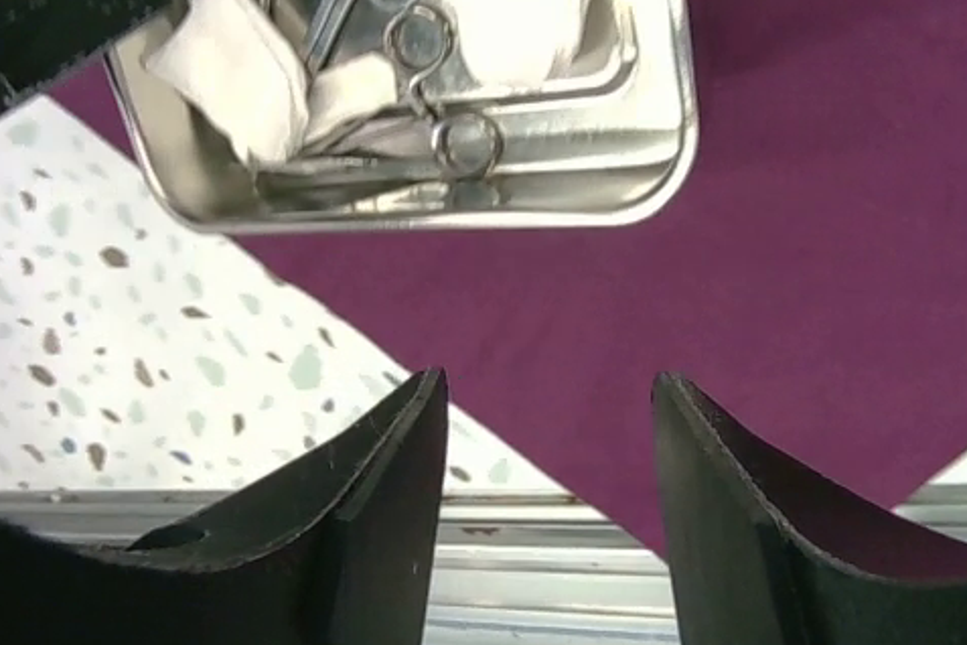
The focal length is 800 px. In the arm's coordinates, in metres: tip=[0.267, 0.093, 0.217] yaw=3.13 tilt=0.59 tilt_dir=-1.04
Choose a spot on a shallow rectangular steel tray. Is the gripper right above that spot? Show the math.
Shallow rectangular steel tray: at (601, 149)
Going straight down, the gripper lands at: (715, 161)
Error right in the image ≈ -0.032 m
Error up in the image ≈ 0.016 m
Image right, in the arm's axes = (cos(yaw), sin(yaw)) = (cos(3.13), sin(3.13)) = (-1.000, 0.012)
Image up, in the arm's axes = (-sin(yaw), cos(yaw)) = (-0.012, -1.000)
Move = error right · image right + error up · image up = -0.032 · (-1.000, 0.012) + 0.016 · (-0.012, -1.000) = (0.032, -0.016) m
Goal = tip + move = (0.267, 0.093) + (0.032, -0.016) = (0.299, 0.077) m
Distance to move = √(0.032² + (-0.016)²) = 0.036 m
Lined up (within 0.02 m)? 0.036 ≥ 0.02, so no
